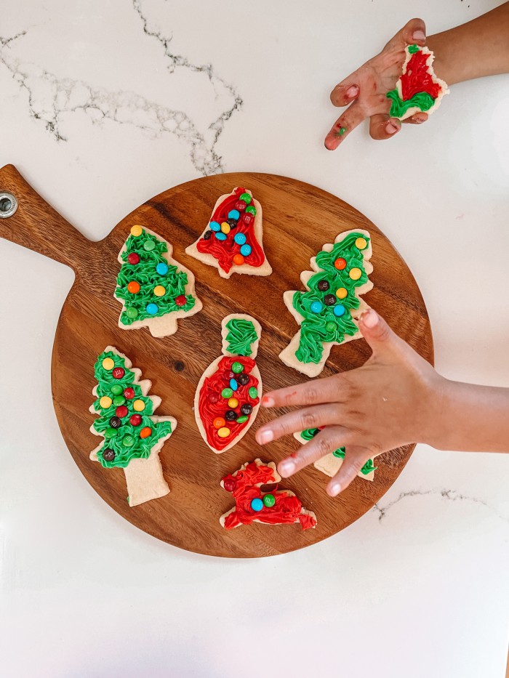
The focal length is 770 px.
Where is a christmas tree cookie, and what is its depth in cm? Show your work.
Location: (129, 426)
Endpoints: (107, 346), (148, 500)
Span in pixels = sqrt((148 - 107)^2 + (500 - 346)^2) = 159 px
Actual span ≈ 12.0 cm
Distance = focal length * actual span / span in pixels = 770 * 12.0 / 159 = 58.1 cm
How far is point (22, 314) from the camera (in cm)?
61.9
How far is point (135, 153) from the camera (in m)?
0.61
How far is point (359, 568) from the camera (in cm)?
62.3
